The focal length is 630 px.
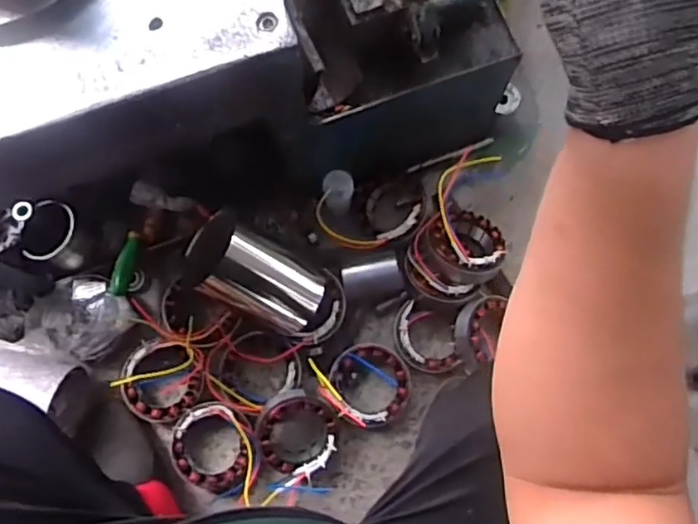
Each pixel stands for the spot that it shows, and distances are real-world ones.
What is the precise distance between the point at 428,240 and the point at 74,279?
0.529 metres

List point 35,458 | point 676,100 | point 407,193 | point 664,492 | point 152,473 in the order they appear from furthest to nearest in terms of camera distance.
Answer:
1. point 407,193
2. point 152,473
3. point 35,458
4. point 664,492
5. point 676,100

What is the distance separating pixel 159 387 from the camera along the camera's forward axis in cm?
92.5

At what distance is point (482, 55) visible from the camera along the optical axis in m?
0.785

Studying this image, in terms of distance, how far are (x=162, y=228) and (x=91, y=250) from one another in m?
0.107

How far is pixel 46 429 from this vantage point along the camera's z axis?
1.897 feet

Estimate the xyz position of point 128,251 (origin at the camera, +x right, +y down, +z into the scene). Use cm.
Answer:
(-32.1, -1.5, 92.0)

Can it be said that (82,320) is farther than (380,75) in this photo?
Yes

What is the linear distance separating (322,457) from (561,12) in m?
0.738

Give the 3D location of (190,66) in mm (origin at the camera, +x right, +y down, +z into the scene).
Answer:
(-146, -179, 578)

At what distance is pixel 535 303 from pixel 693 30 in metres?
0.157

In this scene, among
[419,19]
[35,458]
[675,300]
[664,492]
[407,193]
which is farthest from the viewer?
[407,193]

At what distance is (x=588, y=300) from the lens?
0.315m

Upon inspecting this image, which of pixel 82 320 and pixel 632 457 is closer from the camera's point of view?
pixel 632 457

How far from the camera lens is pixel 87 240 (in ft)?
3.137

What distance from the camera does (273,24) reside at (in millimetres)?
588

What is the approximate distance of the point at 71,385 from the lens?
92.0cm

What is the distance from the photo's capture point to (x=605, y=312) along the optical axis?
1.018ft

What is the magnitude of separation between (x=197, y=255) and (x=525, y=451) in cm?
56.9

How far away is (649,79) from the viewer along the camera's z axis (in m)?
0.249

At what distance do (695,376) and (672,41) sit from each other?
74.2cm

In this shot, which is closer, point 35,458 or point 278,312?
point 35,458

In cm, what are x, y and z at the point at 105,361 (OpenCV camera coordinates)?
(-36.7, 15.1, 95.2)
